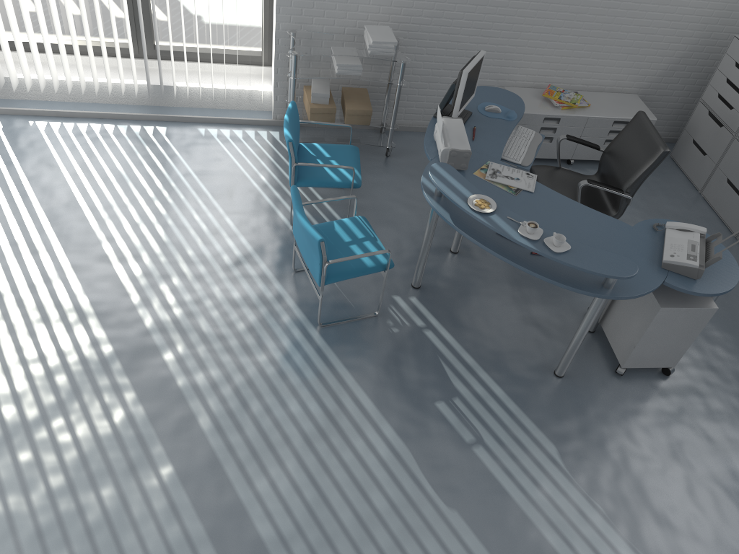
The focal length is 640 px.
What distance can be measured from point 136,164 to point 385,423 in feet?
9.12

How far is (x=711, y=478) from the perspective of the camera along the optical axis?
3.45m

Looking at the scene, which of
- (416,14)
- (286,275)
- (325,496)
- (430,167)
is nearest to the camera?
(325,496)

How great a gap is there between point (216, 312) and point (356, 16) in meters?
2.56

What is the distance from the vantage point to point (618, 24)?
17.0 ft

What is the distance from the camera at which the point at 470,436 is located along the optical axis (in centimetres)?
345

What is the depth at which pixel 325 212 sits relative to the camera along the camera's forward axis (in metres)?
4.66

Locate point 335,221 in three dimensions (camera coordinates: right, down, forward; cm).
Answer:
(-21, -34, 396)

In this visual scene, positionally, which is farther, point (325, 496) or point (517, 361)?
point (517, 361)

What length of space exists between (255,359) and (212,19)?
3179mm

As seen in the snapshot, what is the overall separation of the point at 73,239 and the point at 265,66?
7.81 ft

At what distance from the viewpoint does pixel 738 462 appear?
11.7 feet

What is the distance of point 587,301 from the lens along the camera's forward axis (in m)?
4.33

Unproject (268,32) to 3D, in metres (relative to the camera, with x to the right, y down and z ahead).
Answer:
(-0.85, -2.06, 5.39)

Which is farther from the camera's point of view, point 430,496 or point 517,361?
point 517,361

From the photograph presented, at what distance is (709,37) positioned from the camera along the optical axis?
538cm

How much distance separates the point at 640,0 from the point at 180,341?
14.3ft

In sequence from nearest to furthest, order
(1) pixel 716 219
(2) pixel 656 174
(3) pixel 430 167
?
(3) pixel 430 167, (1) pixel 716 219, (2) pixel 656 174

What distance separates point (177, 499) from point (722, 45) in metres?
5.50

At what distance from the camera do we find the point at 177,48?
542cm

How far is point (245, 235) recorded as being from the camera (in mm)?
4367

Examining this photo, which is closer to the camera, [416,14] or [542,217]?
[542,217]

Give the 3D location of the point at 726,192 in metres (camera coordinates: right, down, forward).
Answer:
(2.89, -0.68, 5.19)
